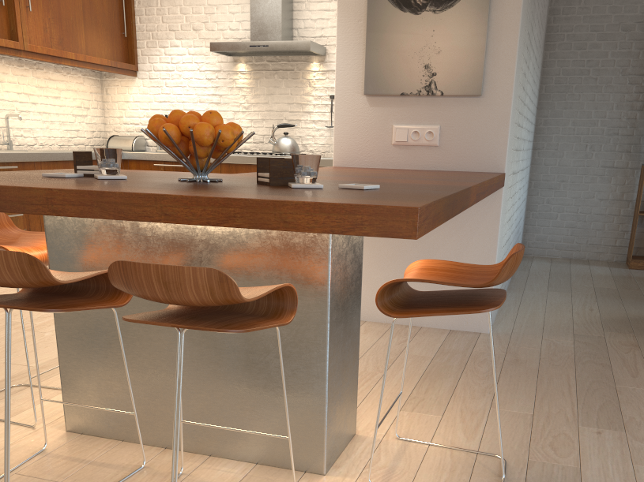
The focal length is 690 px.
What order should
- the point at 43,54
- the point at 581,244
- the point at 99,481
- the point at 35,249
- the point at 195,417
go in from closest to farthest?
the point at 99,481 < the point at 195,417 < the point at 35,249 < the point at 43,54 < the point at 581,244

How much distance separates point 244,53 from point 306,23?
652 millimetres

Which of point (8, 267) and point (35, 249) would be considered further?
point (35, 249)

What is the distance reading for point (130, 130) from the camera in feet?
25.5

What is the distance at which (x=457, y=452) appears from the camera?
93.7 inches

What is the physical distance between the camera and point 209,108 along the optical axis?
24.4ft

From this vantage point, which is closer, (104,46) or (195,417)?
(195,417)

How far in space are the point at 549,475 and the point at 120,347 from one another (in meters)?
1.53

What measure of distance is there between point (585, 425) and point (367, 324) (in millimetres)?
1735

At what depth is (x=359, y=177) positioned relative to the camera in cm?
289

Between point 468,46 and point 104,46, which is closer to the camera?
point 468,46

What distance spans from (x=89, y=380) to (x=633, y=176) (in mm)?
5878

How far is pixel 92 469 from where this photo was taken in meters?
2.19

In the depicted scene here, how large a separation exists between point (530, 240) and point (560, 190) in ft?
1.81

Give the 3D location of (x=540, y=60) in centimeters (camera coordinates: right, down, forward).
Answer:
(194, -157, 650)

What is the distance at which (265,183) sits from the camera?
225cm

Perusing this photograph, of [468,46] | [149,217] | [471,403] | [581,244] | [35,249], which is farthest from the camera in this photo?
[581,244]

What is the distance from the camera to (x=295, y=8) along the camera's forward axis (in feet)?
23.1

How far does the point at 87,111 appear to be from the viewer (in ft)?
24.9

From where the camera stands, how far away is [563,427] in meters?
2.63

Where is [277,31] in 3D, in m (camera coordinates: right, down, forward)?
(-0.40, -1.88, 6.79)

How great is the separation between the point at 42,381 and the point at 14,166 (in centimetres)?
319

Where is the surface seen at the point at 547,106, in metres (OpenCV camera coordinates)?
(2.17, -1.27, 6.96)
